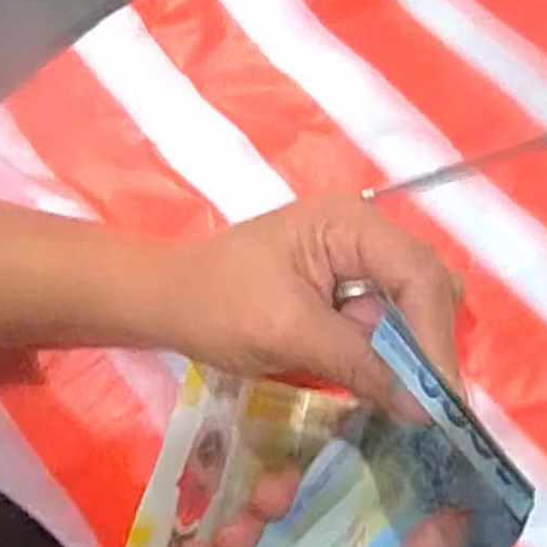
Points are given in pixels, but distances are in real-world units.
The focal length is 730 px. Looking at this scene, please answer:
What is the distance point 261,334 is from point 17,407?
14.6cm

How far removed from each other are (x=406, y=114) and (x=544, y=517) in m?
0.187

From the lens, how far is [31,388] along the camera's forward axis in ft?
1.092

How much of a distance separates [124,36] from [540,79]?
0.682 feet

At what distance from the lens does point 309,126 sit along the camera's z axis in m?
0.354

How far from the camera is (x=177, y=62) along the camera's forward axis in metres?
0.351

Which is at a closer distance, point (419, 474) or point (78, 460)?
point (419, 474)

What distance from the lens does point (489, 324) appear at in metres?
0.339

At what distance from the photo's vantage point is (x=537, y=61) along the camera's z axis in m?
0.358

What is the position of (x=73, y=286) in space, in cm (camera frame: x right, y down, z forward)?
(-7.4, 0.4, 27.8)

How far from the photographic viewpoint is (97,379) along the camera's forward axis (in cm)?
33.1

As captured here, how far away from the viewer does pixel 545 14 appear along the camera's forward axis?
0.361 metres

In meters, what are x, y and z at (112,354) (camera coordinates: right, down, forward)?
(-0.070, 0.034, 0.333)

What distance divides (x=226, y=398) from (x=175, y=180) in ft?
0.354

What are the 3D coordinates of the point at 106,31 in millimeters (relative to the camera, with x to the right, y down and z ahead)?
(-82, -118, 346)

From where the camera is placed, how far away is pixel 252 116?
35.3 centimetres

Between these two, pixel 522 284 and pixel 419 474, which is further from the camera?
pixel 522 284

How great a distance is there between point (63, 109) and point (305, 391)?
168 mm

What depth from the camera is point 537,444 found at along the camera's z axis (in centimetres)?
33.0
